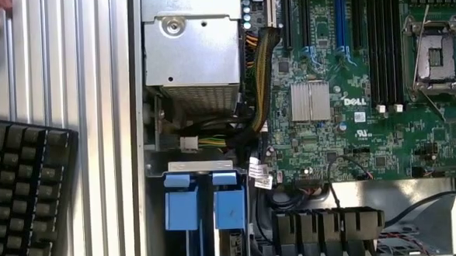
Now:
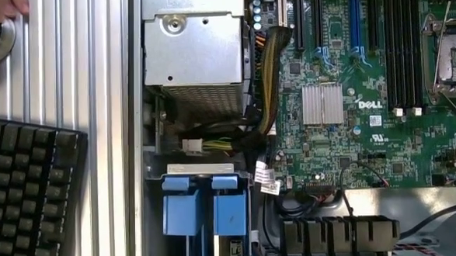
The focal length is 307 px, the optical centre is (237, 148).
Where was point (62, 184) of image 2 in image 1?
[54, 183]
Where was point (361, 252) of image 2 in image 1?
[349, 241]
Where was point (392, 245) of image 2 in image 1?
[377, 234]
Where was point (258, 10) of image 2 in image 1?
[247, 10]
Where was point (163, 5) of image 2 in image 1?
[162, 7]
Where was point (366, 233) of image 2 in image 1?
[353, 223]
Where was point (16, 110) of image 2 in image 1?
[2, 109]
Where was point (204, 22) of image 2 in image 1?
[203, 24]
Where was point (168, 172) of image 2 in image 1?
[170, 170]
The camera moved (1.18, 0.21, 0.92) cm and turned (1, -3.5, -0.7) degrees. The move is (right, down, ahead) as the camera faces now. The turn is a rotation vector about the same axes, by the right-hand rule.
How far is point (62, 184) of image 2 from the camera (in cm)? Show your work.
Same point in image 1: (54, 183)
Lens distortion: small
Corrected for the turn = (54, 183) rotated by (-1, 3.5, 0.7) degrees = (78, 185)
Disparity in x = 78 - 62 = 16 px
Pixels from centre = 78 - 237 = -159 px
Depth = (focal length * move right - pixels from centre * move ahead) / disparity = (307 * 1.18 - (-159) * 0.92) / 16 = (362.26 - (-146.28)) / 16 = 508.54 / 16 = 31.8 cm
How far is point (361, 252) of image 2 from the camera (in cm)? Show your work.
Same point in image 1: (349, 241)
Lens distortion: small
Corrected for the turn = (349, 241) rotated by (-1, 3.5, 0.7) degrees = (370, 251)
Disparity in x = 370 - 361 = 9 px, too small to triangulate
Depth by eye ~ 25.6 cm
